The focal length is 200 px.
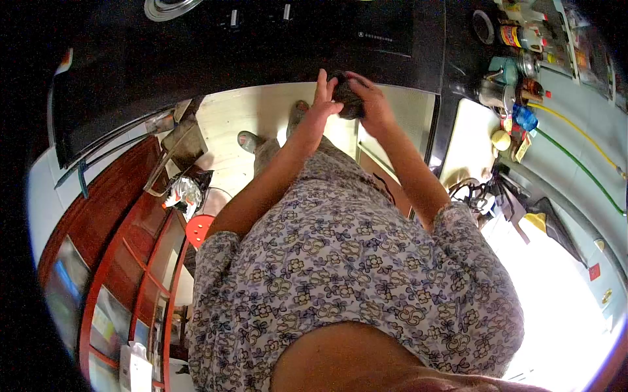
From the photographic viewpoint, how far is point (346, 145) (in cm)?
145.3

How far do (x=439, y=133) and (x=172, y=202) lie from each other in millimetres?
1352

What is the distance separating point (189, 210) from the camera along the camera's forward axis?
0.966 m

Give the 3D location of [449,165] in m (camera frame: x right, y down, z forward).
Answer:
(0.391, -0.122, 0.612)

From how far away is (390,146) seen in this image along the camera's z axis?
0.344 meters

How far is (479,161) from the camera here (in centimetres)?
64.9

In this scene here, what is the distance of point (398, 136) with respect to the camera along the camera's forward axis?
32.6cm

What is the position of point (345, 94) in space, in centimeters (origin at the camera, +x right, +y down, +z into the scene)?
(1.7, -19.6, 33.4)

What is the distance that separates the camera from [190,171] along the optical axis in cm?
91.3

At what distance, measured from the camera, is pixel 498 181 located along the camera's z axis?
2.479 ft

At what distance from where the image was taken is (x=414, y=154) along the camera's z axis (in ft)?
1.098

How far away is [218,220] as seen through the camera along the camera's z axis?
0.264 m

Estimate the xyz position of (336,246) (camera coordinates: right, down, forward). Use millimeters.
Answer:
(0, 49, 208)
